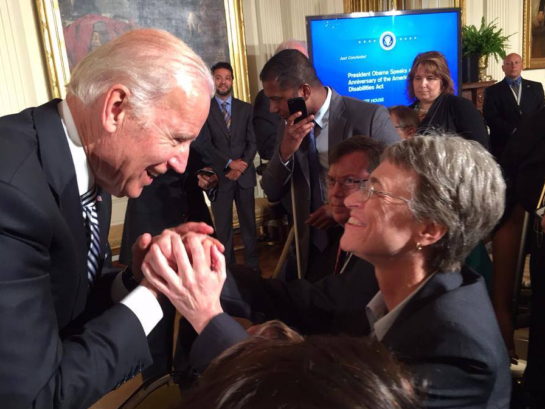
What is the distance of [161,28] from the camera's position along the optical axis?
17.8 ft

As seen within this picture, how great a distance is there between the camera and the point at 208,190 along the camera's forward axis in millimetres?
4427

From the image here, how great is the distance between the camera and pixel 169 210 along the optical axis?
379cm

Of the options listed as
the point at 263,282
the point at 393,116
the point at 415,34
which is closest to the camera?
the point at 263,282

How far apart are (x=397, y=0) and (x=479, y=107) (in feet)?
6.51

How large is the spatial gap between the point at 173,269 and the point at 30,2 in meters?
4.59

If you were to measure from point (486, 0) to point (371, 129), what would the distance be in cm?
632

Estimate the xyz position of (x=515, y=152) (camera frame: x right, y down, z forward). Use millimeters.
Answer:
(986, -211, 2012)

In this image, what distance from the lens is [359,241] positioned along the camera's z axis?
149cm

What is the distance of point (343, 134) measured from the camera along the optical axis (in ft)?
8.78

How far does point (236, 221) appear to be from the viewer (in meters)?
6.09

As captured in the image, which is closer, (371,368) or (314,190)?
(371,368)

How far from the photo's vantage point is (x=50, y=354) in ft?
3.13

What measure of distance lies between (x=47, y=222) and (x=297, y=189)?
1.93m

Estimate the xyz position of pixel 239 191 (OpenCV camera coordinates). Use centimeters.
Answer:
(-34, -13, 511)

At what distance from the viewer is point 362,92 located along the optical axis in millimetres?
5401

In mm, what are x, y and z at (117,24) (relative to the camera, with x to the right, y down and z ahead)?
(-1614, -1874, 5182)

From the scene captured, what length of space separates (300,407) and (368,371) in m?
0.11

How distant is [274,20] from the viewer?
240 inches

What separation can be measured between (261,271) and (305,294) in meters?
3.10

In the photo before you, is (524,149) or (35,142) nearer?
(35,142)

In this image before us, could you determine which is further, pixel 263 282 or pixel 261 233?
pixel 261 233

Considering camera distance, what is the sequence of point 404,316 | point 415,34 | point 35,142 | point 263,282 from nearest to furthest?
1. point 35,142
2. point 404,316
3. point 263,282
4. point 415,34
